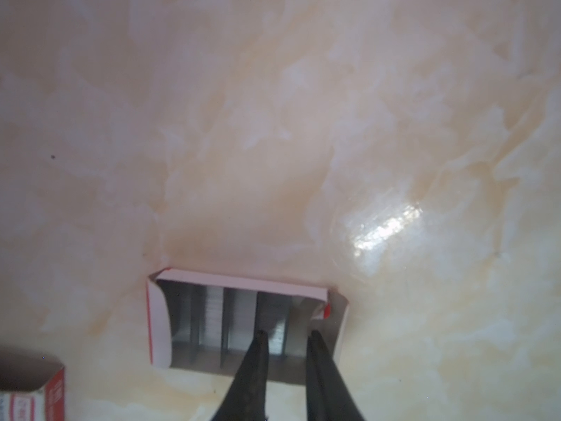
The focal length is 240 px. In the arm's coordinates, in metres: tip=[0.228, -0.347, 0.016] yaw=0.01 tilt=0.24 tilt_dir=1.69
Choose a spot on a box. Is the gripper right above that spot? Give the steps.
Box: at (207, 312)
Where the gripper would land: (284, 335)
Gap right in the picture ≈ -0.031 m
Gap up in the picture ≈ 0.010 m
Picture right, in the arm's axes = (cos(yaw), sin(yaw)) = (cos(0.01), sin(0.01)) = (1.000, 0.010)
Picture up, in the arm's axes = (-sin(yaw), cos(yaw)) = (-0.010, 1.000)
Move = gap right × picture right + gap up × picture up = -0.031 × (1.000, 0.010) + 0.010 × (-0.010, 1.000) = (-0.031, 0.010) m
New position = tip + move = (0.228, -0.347) + (-0.031, 0.010) = (0.197, -0.337) m
Distance to move = √((-0.031)² + 0.010²) = 0.033 m
Lined up (within 0.02 m)? 0.033 ≥ 0.02, so no
